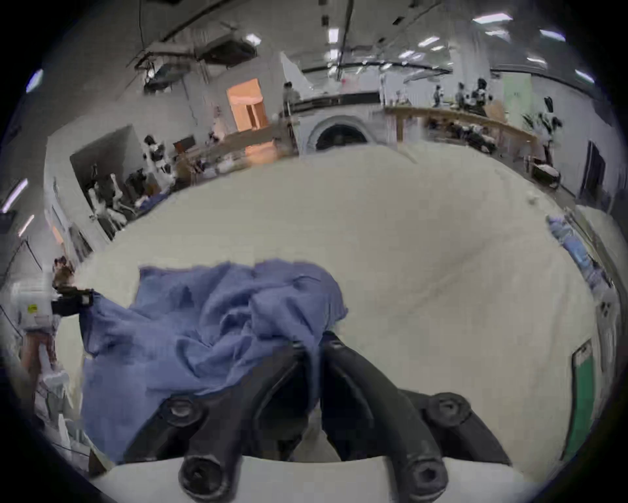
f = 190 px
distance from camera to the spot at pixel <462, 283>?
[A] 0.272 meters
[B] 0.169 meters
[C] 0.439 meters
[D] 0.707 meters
B
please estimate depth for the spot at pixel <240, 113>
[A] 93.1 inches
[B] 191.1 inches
B
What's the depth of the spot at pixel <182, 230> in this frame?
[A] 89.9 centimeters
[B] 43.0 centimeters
B
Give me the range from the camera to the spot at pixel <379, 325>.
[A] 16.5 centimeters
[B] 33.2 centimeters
A
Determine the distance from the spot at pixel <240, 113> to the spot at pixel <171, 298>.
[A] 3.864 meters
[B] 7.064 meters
B
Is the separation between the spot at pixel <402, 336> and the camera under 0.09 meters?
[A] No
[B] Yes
A
